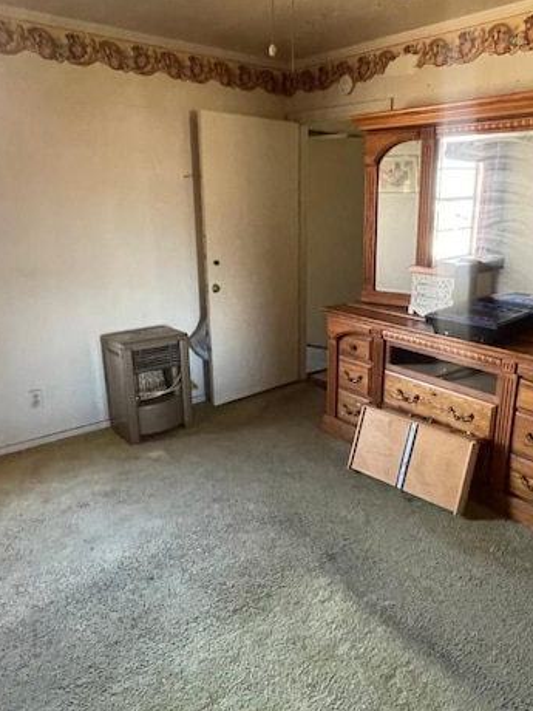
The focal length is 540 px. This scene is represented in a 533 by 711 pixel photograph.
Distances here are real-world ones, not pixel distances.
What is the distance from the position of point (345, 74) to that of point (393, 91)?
449 millimetres

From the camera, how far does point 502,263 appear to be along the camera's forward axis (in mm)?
2705

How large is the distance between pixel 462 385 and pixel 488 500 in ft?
1.85

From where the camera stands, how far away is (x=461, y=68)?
2847 mm

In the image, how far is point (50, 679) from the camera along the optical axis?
175 centimetres

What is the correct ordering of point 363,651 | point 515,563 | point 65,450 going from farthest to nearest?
point 65,450, point 515,563, point 363,651

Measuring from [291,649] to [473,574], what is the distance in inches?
32.0

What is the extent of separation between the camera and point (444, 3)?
8.43ft

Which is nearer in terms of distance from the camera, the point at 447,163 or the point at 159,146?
the point at 447,163

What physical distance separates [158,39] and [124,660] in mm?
3272

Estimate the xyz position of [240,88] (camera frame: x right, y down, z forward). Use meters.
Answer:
(-0.16, -1.84, 3.76)

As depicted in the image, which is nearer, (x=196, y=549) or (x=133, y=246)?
(x=196, y=549)

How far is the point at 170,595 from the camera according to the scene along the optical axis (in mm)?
2075

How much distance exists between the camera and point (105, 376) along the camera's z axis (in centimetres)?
356

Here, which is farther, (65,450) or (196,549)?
(65,450)

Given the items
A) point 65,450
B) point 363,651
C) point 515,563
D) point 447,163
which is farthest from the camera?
point 65,450

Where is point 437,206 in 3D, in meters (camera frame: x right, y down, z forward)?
(0.94, -0.81, 2.85)

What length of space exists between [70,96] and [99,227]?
73cm

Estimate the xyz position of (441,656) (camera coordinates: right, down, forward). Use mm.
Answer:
(584, 994, 1729)

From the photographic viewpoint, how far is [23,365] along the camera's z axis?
3292mm

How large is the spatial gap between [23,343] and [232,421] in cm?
133

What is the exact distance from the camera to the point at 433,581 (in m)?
2.06

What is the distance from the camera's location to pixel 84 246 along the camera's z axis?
11.0 feet
